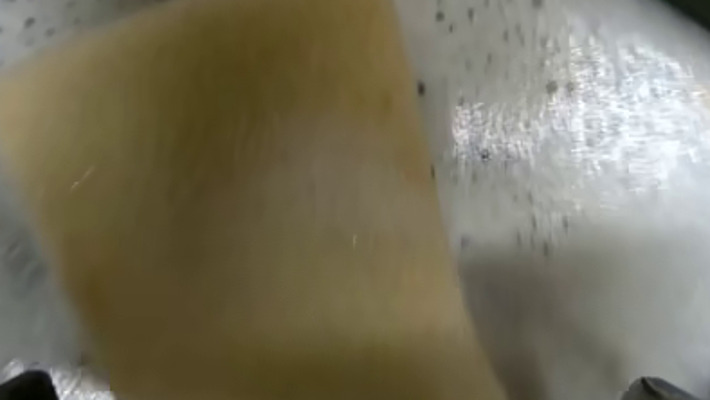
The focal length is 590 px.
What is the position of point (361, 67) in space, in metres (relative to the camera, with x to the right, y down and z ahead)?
(0.001, -0.020, 0.090)

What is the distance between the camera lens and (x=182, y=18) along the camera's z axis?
0.284 feet

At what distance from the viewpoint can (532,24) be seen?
9.0 centimetres

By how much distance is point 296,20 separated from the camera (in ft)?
0.287

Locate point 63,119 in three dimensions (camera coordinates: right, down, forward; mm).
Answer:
(-45, -12, 89)

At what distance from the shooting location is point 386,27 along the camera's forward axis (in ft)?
0.294

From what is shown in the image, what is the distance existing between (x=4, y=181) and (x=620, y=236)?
10.3 centimetres

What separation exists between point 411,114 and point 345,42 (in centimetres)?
1.5

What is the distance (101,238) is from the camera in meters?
0.092

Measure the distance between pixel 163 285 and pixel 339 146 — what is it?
0.036m

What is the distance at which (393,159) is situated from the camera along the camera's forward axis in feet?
0.303

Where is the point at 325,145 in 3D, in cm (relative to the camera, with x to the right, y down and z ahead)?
(-0.5, -0.9, 9.1)

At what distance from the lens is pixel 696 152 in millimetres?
96

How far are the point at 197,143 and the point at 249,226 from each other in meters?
0.015

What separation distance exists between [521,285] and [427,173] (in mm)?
26

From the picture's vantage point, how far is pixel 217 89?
88 millimetres

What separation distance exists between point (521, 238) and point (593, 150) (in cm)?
1.8

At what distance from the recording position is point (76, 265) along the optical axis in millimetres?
93
